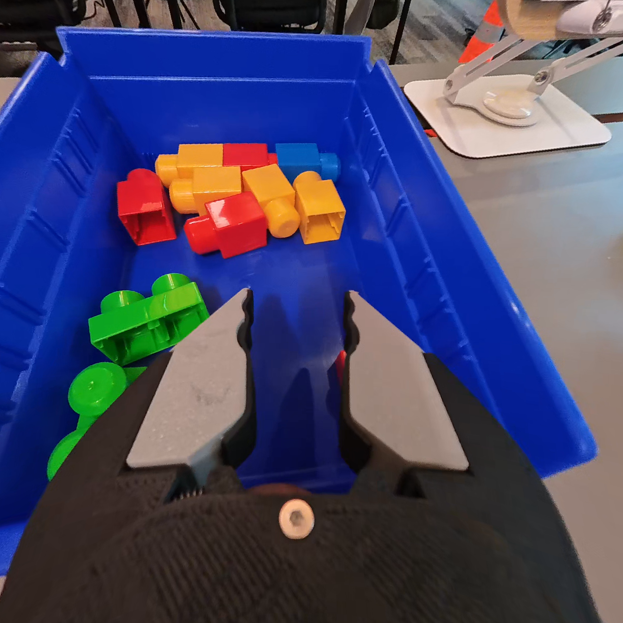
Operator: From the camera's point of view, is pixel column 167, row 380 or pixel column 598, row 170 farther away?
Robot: It's pixel column 598, row 170.
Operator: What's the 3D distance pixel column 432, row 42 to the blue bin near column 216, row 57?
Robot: About 126.3 inches, straight-line.
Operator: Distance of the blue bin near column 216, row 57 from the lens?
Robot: I'd estimate 8.3 inches.
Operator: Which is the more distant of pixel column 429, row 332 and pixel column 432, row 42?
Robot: Pixel column 432, row 42 is more distant.
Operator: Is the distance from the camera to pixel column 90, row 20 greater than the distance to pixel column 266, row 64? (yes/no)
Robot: Yes
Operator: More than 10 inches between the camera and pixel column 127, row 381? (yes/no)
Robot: No
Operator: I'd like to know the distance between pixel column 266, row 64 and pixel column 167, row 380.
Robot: 9.7 inches or so.
